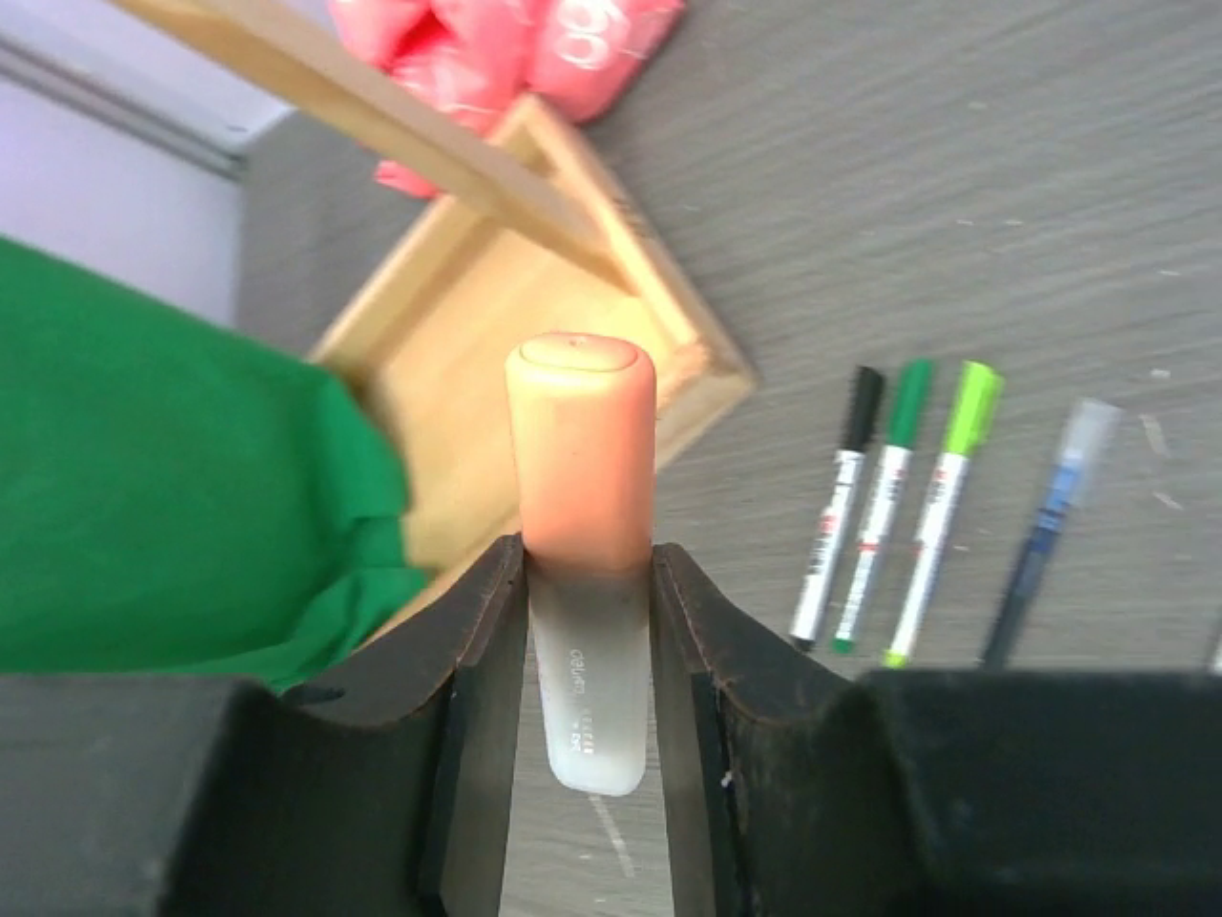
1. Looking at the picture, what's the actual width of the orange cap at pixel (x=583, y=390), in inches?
The orange cap at pixel (x=583, y=390): about 0.9in.
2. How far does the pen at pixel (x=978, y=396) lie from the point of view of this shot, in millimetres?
Close to 326mm.
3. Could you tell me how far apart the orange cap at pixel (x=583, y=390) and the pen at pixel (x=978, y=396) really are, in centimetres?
About 27.4cm, straight-line.
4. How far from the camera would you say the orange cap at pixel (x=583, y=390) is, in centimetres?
I'd say 11.0cm.
